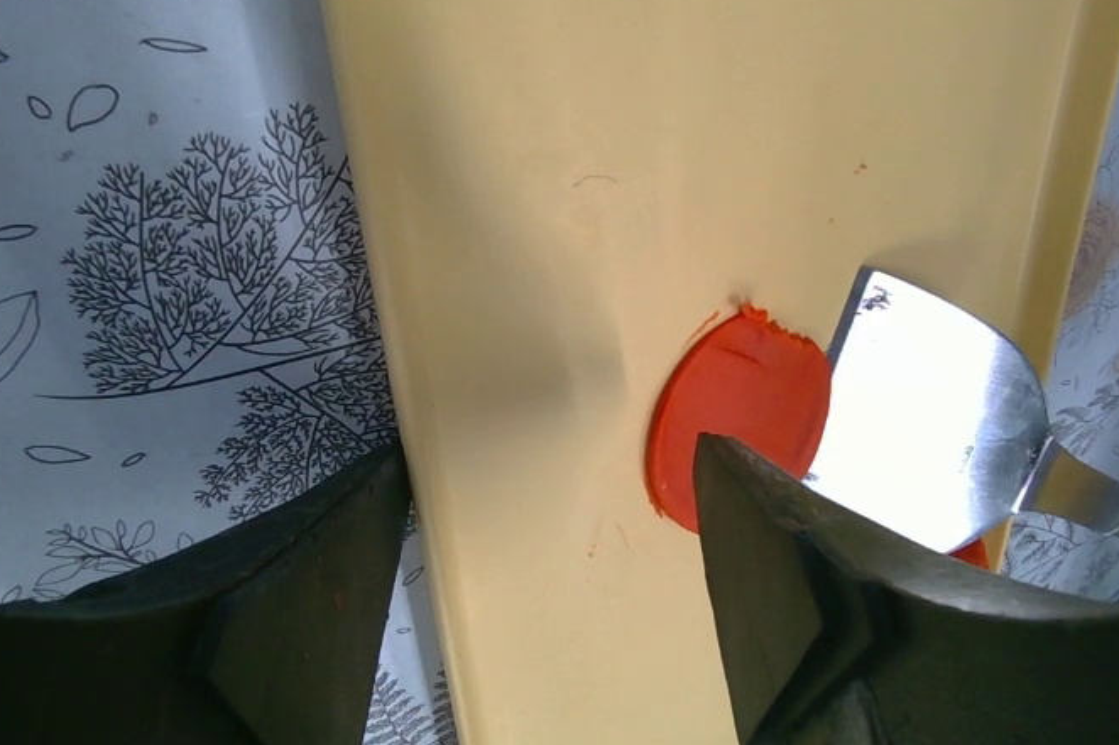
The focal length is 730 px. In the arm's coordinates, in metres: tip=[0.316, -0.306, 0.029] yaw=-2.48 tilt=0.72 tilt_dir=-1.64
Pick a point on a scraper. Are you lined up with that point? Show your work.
Scraper: at (942, 458)
Where the gripper would land if lowered straight down: (517, 425)
Gap right in the picture: about 0.132 m
Gap up in the picture: about -0.033 m
Picture right, in the arm's axes = (cos(yaw), sin(yaw)) = (cos(-2.48), sin(-2.48)) = (-0.789, -0.614)
Picture up, in the arm's axes = (-sin(yaw), cos(yaw)) = (0.614, -0.789)
Move = gap right * picture right + gap up * picture up = 0.132 * (-0.789, -0.614) + (-0.033) * (0.614, -0.789) = (-0.124, -0.055) m
Goal = tip + move = (0.316, -0.306) + (-0.124, -0.055) = (0.192, -0.361) m
Distance to move = sqrt((-0.124)^2 + (-0.055)^2) = 0.136 m
Lined up (within 0.02 m)? 0.136 >= 0.02, so no
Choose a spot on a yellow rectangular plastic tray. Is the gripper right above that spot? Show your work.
Yellow rectangular plastic tray: at (668, 129)
Where the gripper would land if lowered straight down: (517, 425)
Gap right in the picture: about 0.035 m
Gap up in the picture: about 0.063 m
Picture right, in the arm's axes = (cos(yaw), sin(yaw)) = (cos(-2.48), sin(-2.48)) = (-0.789, -0.614)
Picture up, in the arm's axes = (-sin(yaw), cos(yaw)) = (0.614, -0.789)
Move = gap right * picture right + gap up * picture up = 0.035 * (-0.789, -0.614) + 0.063 * (0.614, -0.789) = (0.011, -0.071) m
Goal = tip + move = (0.316, -0.306) + (0.011, -0.071) = (0.327, -0.377) m
Distance to move = sqrt(0.011^2 + (-0.071)^2) = 0.072 m
Lined up (within 0.02 m)? 0.072 >= 0.02, so no
